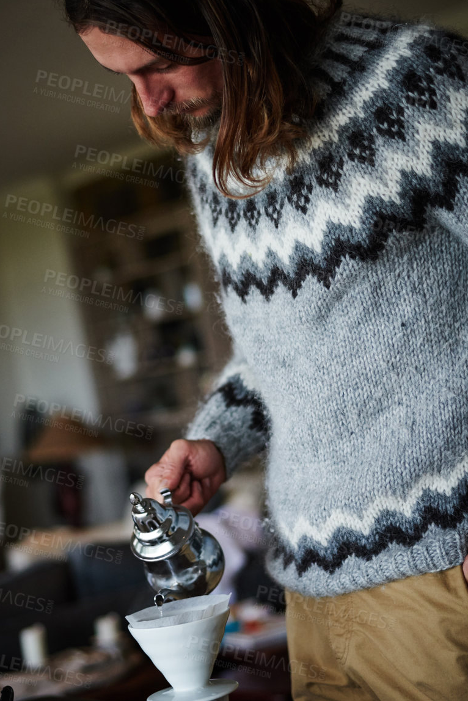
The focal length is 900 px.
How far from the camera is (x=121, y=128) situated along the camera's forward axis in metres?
5.80

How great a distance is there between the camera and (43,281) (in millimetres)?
6896

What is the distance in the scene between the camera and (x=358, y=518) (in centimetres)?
97

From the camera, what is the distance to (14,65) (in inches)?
173

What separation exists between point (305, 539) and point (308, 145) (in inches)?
17.4

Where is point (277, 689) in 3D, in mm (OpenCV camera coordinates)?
(110, 873, 2318)

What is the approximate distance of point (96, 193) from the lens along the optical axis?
6.72 metres

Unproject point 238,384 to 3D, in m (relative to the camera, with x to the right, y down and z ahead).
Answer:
(0.01, 0.05, 1.22)

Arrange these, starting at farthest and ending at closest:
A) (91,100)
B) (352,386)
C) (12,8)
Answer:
(91,100), (12,8), (352,386)

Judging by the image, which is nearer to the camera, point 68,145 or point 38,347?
point 68,145

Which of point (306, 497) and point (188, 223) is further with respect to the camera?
point (188, 223)

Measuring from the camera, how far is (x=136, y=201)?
21.3 feet

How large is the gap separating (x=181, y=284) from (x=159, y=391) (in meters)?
0.81

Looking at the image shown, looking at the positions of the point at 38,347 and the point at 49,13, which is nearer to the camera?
the point at 49,13

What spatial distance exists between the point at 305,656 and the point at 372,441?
30 cm

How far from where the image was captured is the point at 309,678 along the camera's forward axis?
108 cm

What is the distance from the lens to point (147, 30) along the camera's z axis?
0.94 m

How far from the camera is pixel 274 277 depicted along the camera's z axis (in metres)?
1.01

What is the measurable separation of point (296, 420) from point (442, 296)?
0.22 metres

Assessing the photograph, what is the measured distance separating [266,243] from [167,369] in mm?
5441

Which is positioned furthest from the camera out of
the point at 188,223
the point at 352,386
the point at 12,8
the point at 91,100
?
the point at 188,223

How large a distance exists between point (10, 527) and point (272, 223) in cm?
579

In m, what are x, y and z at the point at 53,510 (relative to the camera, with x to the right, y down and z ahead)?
(-1.27, 1.13, 6.29)
